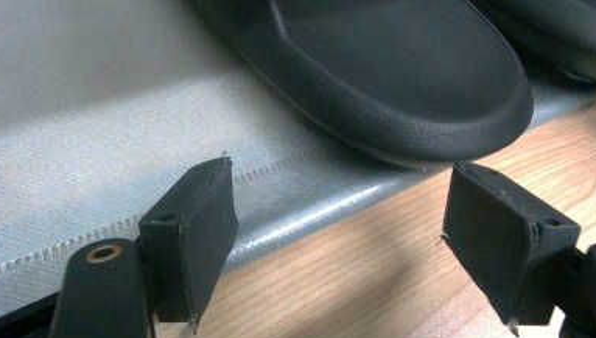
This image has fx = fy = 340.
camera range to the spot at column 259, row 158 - 0.124 m.
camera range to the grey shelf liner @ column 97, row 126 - 0.126 m.
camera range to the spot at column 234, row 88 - 0.143 m.
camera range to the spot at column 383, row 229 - 0.117 m.
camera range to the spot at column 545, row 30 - 0.131 m.
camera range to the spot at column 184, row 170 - 0.118 m.
